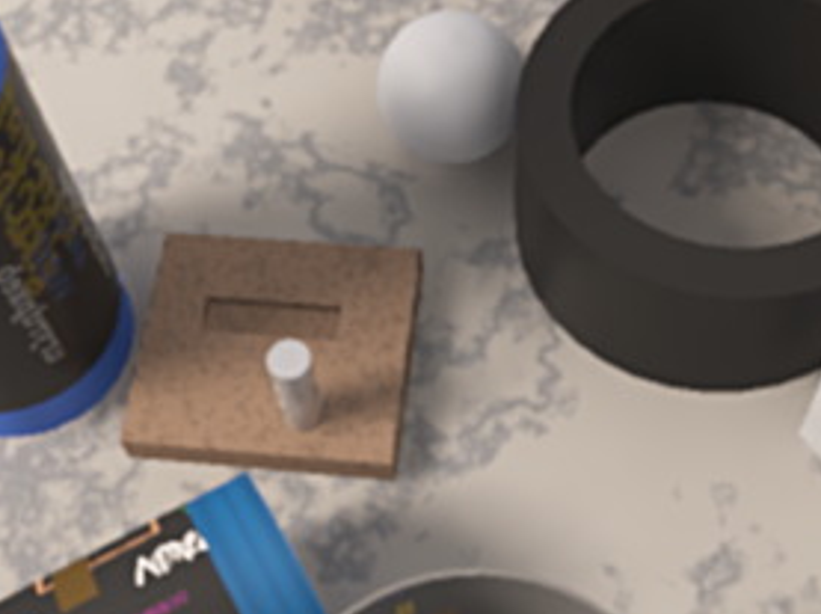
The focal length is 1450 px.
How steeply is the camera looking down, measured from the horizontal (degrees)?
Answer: 61 degrees
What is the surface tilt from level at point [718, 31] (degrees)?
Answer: 90 degrees
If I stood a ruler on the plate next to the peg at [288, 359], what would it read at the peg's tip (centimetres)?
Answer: 3.0cm
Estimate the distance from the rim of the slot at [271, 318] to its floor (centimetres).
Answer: 0.3cm
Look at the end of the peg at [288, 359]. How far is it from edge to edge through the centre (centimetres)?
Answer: 1.0cm
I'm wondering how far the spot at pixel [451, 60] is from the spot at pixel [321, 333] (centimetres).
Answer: 7.6cm
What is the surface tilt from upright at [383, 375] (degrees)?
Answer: 90 degrees
